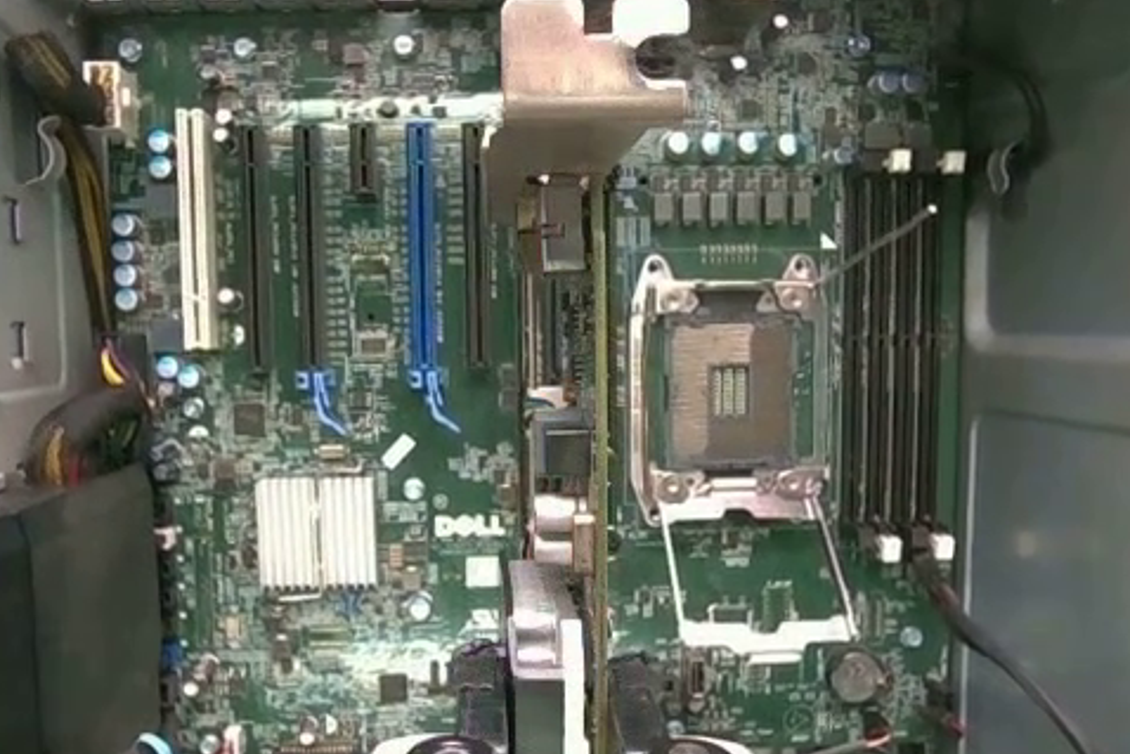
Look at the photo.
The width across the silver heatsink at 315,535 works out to 1.7 inches.
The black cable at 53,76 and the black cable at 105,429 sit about 4.2 inches from each other.
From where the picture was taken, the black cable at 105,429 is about 11.4 inches away.
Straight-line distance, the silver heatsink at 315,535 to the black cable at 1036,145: 11.4 inches.
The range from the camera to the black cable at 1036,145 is 12.4 inches.
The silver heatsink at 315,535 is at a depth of 13.7 inches.
